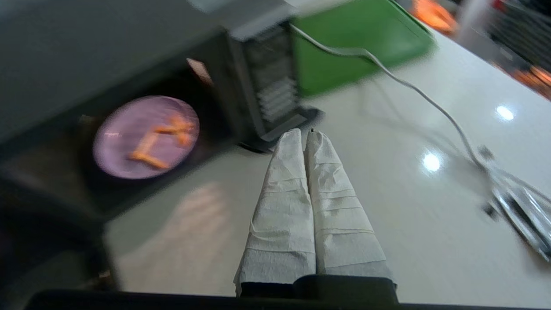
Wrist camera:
farther object (the spot at x=68, y=55 | the spot at x=422, y=162) - The spot at x=422, y=162
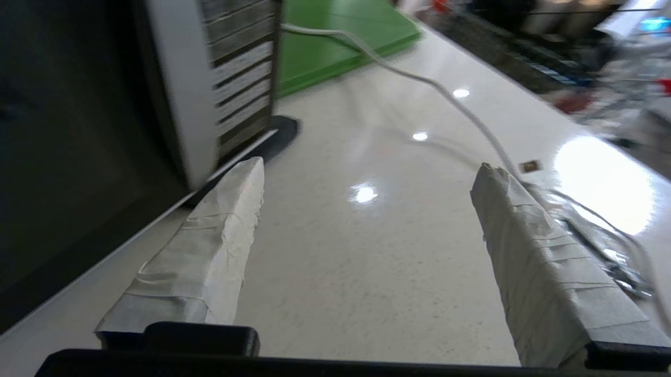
farther object (the green board seen at x=336, y=37 | the spot at x=32, y=223) - The green board seen at x=336, y=37
